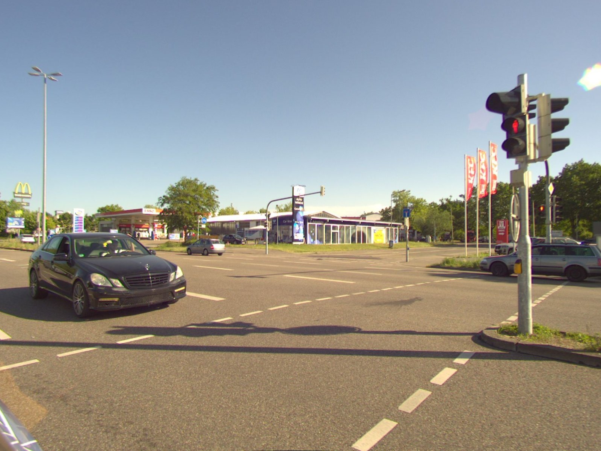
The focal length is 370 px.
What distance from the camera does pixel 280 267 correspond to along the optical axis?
19.7 m

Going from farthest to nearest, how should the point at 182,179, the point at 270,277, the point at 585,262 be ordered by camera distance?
the point at 182,179, the point at 585,262, the point at 270,277

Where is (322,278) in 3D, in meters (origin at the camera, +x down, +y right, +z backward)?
(1.85, 0.79, -13.38)

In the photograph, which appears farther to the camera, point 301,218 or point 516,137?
point 301,218

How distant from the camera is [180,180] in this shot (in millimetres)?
45123

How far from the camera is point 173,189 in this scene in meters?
47.3

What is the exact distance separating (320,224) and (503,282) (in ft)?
135

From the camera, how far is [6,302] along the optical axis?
810 centimetres

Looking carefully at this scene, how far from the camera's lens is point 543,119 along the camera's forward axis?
200 inches

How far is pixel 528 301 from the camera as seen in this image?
8.74 meters

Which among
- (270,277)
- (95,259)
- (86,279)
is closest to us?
(86,279)

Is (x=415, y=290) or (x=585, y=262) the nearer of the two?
(x=415, y=290)

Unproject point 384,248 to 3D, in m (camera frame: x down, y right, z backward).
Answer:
(3.49, 13.26, -59.59)

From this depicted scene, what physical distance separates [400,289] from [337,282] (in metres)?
2.46

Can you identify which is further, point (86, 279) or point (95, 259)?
point (95, 259)

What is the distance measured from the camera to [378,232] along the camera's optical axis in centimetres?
6733

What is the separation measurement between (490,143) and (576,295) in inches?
880

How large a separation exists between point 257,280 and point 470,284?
7037mm

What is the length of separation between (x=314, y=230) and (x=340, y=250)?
11616 mm

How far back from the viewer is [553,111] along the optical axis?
5000 millimetres

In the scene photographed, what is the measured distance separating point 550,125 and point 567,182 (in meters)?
78.2

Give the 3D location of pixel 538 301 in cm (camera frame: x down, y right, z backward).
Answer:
(170, 544, -866)

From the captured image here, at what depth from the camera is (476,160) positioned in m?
31.7
